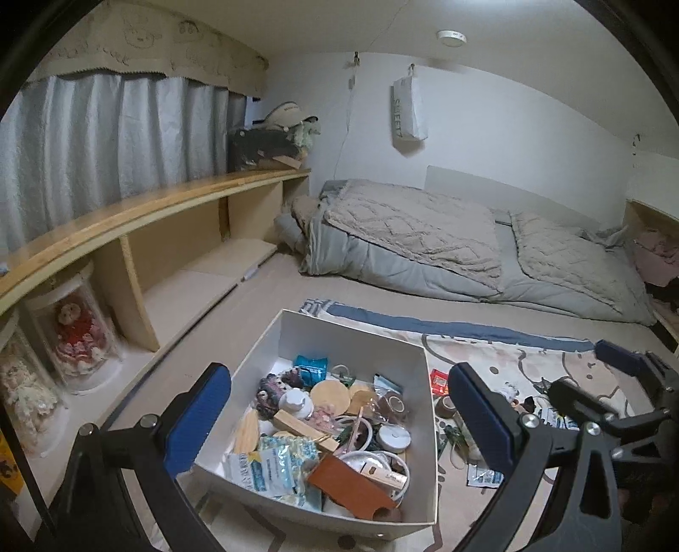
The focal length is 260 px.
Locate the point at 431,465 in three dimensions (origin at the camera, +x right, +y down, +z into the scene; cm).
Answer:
(11.0, 20.3, 24.0)

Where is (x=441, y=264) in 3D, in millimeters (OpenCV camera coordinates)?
(357, -92, 835)

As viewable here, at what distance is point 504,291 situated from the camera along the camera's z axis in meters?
0.81

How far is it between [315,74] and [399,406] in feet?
4.47

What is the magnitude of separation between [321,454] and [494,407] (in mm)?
293

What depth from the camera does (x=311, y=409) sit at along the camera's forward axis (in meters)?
0.36

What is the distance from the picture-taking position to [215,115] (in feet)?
2.60

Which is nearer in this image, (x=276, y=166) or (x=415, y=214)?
(x=415, y=214)

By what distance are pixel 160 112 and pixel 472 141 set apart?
126.2 centimetres

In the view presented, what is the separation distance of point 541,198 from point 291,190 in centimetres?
130.2

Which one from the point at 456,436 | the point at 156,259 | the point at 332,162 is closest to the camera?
the point at 456,436

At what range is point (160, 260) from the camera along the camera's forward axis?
66.6cm

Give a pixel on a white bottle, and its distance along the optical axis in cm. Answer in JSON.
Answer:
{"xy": [297, 404], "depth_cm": 33.4}

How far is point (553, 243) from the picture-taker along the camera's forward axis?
0.81 m

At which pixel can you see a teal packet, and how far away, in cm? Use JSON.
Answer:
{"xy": [312, 365], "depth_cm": 46.4}

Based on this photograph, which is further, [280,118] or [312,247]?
[280,118]

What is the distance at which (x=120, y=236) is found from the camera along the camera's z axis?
30.9cm

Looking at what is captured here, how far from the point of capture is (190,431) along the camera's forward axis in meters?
0.07

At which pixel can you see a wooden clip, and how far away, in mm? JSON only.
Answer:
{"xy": [304, 429], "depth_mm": 315}

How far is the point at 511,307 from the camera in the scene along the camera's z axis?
2.625 ft
